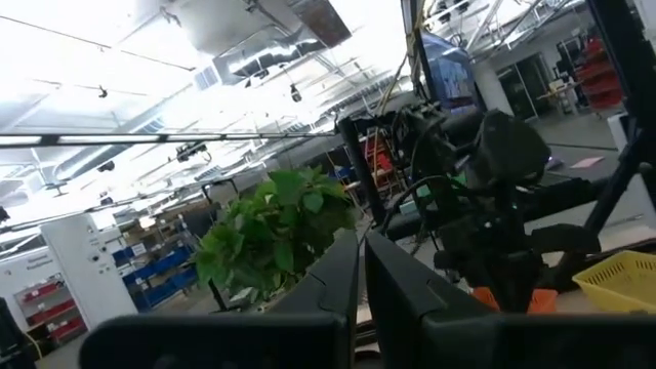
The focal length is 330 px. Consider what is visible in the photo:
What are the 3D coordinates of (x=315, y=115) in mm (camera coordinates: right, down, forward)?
(-237, -1088, 5009)

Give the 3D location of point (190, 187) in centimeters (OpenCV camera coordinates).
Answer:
(-206.8, -0.7, 486.4)

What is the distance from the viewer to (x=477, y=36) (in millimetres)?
4649

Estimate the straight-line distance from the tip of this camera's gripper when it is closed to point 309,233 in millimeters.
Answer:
327

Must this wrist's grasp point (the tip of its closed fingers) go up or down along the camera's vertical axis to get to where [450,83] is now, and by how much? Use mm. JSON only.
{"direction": "up", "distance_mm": 342}

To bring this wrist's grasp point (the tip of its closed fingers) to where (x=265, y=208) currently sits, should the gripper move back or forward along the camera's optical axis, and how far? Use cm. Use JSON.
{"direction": "forward", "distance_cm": 31.7}

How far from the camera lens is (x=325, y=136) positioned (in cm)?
511.5

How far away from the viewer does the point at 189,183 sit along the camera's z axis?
15.956 ft

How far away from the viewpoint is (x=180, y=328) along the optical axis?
0.035 metres

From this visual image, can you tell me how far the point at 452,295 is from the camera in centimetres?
6.4

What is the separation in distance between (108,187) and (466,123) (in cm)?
522.7

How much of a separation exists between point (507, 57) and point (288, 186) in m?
5.198

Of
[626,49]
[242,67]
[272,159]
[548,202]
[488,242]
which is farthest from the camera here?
[272,159]

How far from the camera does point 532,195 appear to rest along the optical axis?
0.949 m

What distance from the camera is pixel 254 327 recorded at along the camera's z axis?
35 mm

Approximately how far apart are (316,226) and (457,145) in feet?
0.689

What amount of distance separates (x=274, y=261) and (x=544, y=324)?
40.5cm

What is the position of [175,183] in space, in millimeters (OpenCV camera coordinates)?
(-2259, -52, 4816)

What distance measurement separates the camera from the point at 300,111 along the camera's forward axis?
499.5 cm

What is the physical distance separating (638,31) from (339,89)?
4.635 meters

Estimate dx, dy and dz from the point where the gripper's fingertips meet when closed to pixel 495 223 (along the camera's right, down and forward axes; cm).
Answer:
(17.6, 2.2, 26.5)

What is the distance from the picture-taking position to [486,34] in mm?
4622

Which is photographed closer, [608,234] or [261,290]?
[261,290]

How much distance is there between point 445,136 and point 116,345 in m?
0.455

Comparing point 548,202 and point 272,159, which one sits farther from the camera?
point 272,159

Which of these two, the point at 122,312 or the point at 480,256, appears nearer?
the point at 480,256

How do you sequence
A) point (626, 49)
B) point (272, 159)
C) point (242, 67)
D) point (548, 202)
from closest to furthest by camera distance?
point (626, 49) < point (548, 202) < point (242, 67) < point (272, 159)
